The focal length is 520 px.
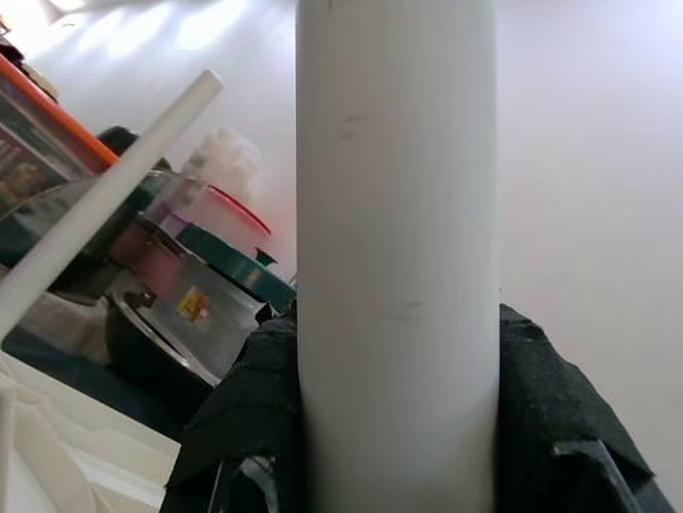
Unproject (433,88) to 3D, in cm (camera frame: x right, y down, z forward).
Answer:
(1.1, -2.0, 6.1)

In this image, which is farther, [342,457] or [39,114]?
[39,114]

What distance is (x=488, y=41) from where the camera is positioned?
2.62 inches

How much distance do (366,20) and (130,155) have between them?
54.2 centimetres

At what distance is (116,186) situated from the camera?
534 mm

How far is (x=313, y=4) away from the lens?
2.60 inches

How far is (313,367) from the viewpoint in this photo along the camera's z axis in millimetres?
66

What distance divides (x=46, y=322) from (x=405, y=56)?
41.89 inches

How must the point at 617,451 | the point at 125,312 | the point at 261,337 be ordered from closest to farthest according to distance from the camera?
the point at 617,451
the point at 261,337
the point at 125,312

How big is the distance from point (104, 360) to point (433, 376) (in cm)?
95.4

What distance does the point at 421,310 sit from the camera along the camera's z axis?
0.061 meters

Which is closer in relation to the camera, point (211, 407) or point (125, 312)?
point (211, 407)

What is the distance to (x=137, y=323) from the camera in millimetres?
832

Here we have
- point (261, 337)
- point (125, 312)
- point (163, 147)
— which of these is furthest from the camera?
point (125, 312)

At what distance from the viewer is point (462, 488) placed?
62 millimetres

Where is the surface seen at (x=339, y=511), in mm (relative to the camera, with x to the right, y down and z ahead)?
(0, 32, 64)

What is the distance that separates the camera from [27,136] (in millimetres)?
907

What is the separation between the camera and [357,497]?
0.205 feet

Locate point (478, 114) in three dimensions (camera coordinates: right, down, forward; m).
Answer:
(0.017, -0.018, 0.064)

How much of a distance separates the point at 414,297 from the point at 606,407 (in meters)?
0.028

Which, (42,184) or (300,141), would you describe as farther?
(42,184)

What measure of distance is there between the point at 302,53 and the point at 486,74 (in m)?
0.024
